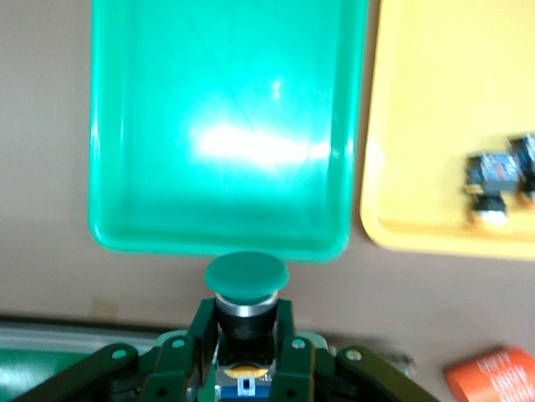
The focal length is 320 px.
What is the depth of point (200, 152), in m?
0.33
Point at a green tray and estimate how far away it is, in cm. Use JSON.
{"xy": [226, 100], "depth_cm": 32.3}
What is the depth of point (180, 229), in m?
0.33
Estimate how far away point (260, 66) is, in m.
0.32
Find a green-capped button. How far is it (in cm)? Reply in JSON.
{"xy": [246, 276], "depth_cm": 14.9}
